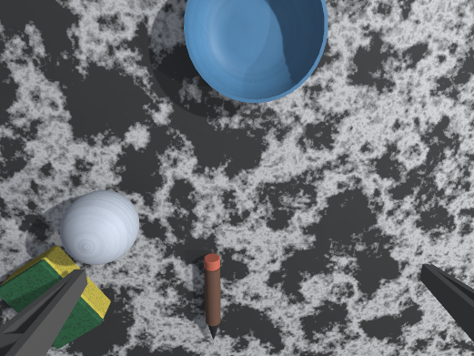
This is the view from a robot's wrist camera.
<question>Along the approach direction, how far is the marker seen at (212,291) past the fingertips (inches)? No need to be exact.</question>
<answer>7</answer>
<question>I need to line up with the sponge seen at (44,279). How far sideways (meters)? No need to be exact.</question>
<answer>left 0.18</answer>
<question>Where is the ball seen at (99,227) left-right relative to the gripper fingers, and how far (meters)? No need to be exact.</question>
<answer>left 0.11</answer>
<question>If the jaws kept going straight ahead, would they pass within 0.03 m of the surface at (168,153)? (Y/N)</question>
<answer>N</answer>
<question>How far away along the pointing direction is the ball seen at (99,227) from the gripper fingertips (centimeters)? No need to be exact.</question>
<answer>13</answer>
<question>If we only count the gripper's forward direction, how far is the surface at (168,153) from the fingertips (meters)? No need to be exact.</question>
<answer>0.19</answer>
